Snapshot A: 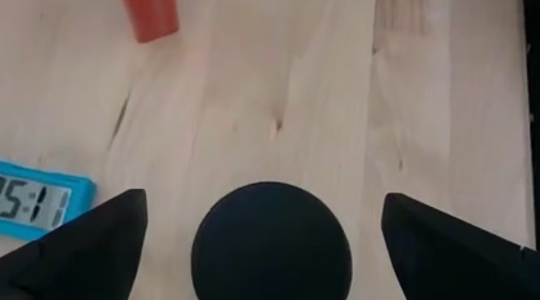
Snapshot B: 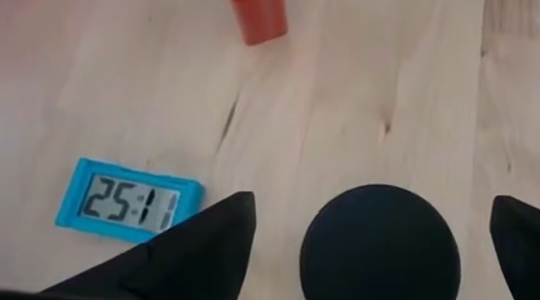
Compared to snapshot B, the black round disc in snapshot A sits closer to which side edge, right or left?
left
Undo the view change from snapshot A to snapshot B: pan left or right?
right
